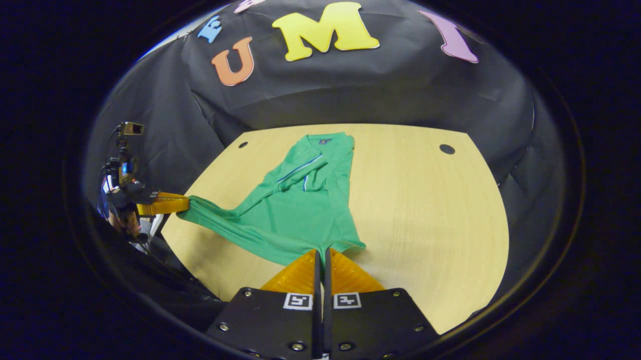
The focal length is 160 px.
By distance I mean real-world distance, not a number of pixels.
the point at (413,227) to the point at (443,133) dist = 450 mm
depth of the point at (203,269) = 264 mm
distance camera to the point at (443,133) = 431 mm
